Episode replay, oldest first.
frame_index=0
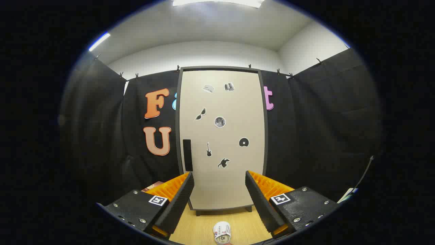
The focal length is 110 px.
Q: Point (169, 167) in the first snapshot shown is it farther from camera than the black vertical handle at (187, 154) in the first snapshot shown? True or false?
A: true
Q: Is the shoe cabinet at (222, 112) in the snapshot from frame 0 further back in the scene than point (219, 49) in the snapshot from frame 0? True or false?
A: false
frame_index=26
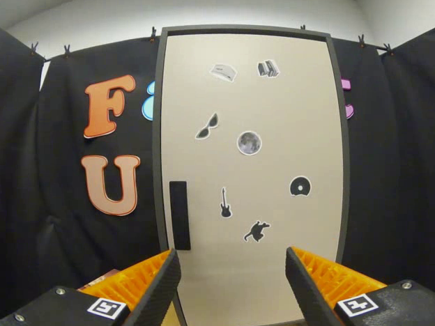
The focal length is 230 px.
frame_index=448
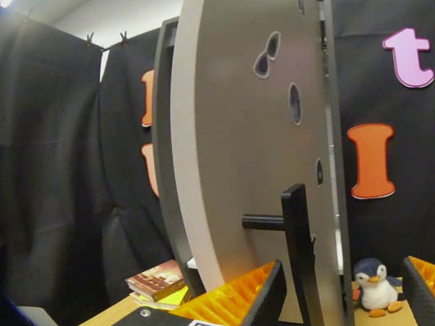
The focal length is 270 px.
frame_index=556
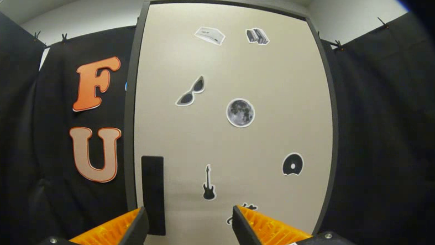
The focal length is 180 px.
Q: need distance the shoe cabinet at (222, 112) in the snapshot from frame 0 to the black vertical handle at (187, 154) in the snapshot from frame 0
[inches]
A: 9 inches
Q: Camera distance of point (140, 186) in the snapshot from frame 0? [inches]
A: 30 inches
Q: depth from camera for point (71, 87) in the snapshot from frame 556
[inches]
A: 32 inches
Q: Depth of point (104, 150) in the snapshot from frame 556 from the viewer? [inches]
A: 31 inches
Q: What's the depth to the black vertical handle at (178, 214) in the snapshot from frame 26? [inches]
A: 16 inches
